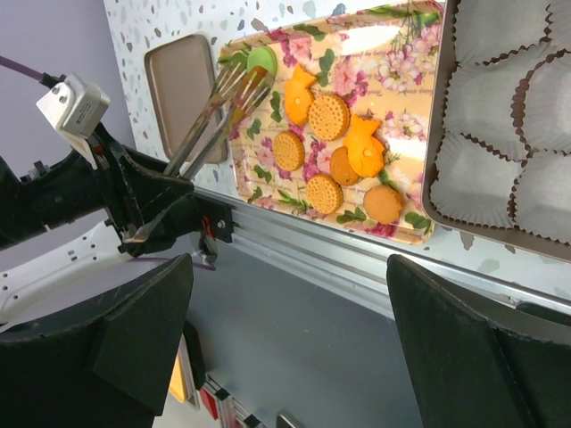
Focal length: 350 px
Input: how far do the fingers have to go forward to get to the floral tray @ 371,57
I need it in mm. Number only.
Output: 242
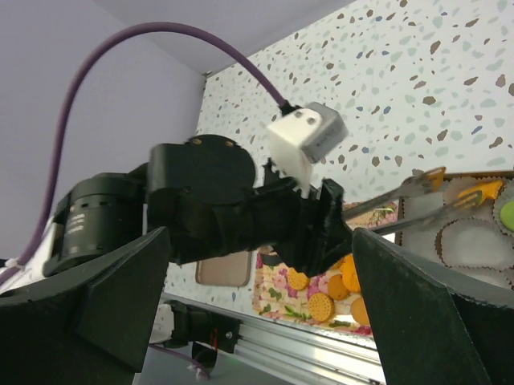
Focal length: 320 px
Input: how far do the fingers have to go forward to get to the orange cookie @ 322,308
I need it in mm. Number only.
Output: 116
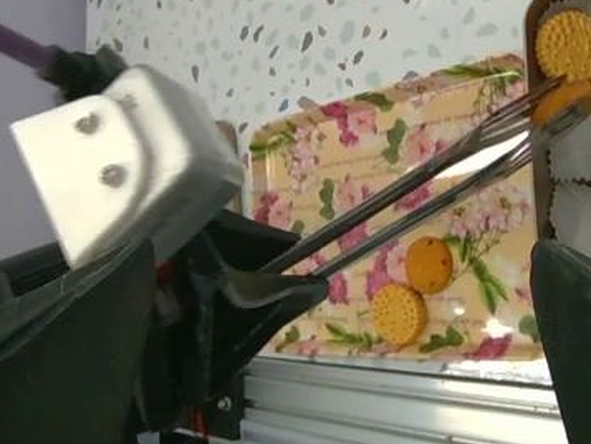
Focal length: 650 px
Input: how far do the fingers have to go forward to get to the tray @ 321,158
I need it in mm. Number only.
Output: 306
